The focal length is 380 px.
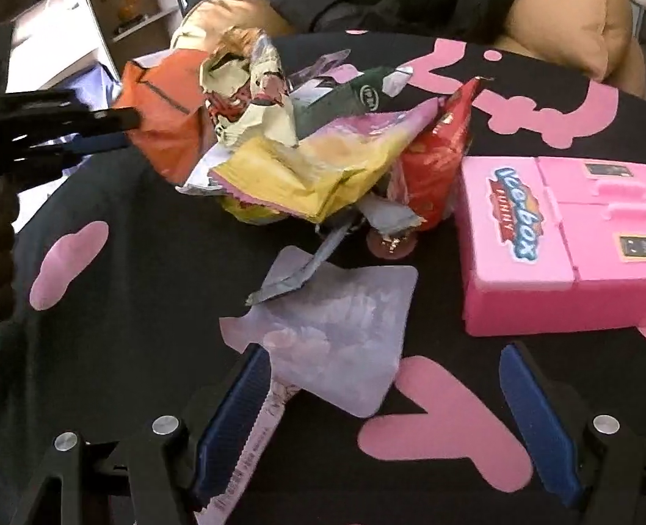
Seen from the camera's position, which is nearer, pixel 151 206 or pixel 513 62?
pixel 151 206

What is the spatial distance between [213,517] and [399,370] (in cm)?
9.7

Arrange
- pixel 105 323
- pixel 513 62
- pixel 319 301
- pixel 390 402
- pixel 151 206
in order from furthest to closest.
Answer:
1. pixel 513 62
2. pixel 151 206
3. pixel 105 323
4. pixel 319 301
5. pixel 390 402

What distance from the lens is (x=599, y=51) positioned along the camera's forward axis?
0.835 ft

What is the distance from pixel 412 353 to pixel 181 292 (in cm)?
13.0

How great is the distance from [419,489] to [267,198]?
11.7cm

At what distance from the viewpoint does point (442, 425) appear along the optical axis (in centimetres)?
13.3

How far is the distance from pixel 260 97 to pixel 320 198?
96mm

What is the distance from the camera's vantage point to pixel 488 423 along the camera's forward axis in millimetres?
129

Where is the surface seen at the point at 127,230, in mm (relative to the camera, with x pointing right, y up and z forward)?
(-145, 22, 251)

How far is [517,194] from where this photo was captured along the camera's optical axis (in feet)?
0.452

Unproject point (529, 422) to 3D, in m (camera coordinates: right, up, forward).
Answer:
(0.051, -0.042, 0.080)

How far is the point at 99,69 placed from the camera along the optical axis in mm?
1296

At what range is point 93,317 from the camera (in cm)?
20.7

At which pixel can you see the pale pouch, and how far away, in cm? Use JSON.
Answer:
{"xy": [342, 330], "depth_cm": 16.2}

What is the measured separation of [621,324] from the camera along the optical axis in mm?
131

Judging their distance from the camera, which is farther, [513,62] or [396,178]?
[513,62]

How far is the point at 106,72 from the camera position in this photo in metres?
1.325
